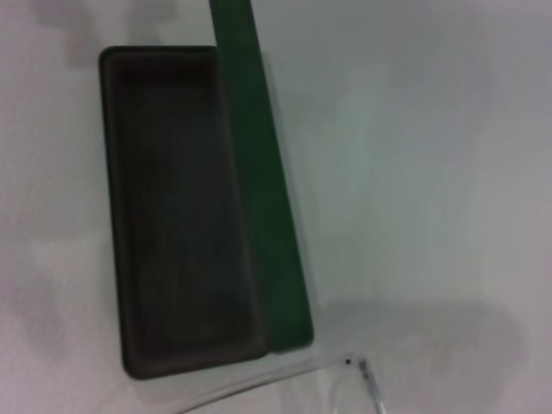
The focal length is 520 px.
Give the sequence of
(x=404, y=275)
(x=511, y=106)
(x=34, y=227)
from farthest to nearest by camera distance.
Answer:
(x=511, y=106) > (x=404, y=275) > (x=34, y=227)

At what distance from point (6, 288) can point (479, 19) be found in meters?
0.347

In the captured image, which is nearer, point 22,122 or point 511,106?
point 22,122

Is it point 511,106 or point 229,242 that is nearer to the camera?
point 229,242

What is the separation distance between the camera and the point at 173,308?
0.250m

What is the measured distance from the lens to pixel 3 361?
229 millimetres

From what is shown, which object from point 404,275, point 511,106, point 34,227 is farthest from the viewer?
point 511,106

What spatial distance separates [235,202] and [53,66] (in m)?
0.121

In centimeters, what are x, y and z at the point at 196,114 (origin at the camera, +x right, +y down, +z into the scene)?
(-4.7, -5.1, 28.4)

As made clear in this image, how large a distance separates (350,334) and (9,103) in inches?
8.35

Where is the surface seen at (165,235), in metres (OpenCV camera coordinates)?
(-0.058, 0.013, 0.261)

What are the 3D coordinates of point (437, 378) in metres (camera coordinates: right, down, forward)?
(0.084, 0.091, 0.283)

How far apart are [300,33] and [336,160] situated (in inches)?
3.46

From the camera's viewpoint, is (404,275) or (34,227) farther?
(404,275)

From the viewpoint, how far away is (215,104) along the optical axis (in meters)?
0.289

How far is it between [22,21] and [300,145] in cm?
16.5

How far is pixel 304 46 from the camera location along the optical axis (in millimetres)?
330

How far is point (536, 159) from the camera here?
0.351m

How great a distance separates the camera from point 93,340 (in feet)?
0.793

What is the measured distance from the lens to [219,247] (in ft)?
0.872

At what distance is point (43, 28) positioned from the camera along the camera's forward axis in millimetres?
286

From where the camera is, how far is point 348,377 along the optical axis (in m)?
0.269

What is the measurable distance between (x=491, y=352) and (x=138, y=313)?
0.195 metres
